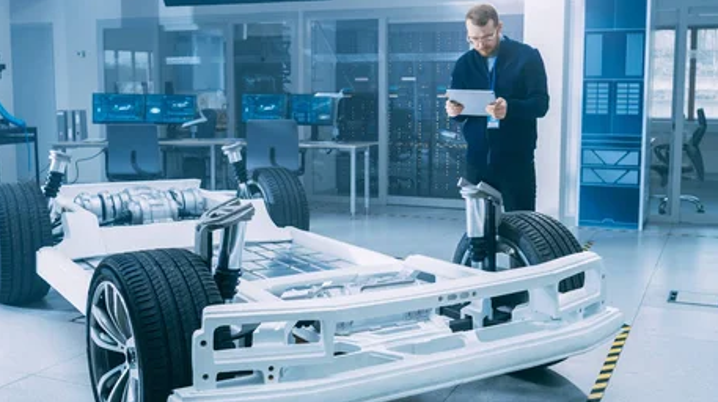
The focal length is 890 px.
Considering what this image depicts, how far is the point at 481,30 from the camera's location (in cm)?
409

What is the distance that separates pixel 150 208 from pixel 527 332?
2971mm

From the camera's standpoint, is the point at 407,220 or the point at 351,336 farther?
the point at 407,220

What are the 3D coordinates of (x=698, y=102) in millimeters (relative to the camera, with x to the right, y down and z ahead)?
(4311, -1248, 11332)

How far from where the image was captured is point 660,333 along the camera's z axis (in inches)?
187

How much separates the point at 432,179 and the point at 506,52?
235 inches

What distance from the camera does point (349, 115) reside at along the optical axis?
10.3 m

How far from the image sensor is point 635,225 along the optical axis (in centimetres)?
835

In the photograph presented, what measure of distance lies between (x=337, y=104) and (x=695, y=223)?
3.83 metres

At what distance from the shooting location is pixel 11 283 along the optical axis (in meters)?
5.14

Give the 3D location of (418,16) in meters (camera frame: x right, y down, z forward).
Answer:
(0.66, -2.03, 9.78)

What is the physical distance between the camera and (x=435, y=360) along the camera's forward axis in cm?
292

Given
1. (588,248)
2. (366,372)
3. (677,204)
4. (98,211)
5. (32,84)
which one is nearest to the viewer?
(366,372)

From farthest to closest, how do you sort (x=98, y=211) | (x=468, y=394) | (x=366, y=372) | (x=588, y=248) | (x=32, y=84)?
(x=32, y=84) → (x=588, y=248) → (x=98, y=211) → (x=468, y=394) → (x=366, y=372)

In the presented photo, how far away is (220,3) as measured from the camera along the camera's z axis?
10292 mm

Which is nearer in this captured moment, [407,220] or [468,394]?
[468,394]

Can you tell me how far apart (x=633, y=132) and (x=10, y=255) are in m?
5.57

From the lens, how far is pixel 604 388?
3.84 meters

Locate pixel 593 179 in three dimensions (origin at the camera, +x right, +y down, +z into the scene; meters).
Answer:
(2.21, -0.20, 8.41)

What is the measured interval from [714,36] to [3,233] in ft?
30.9

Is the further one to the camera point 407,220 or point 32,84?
point 32,84

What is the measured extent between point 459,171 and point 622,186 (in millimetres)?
2107

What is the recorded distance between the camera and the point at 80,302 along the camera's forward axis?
3.99 metres
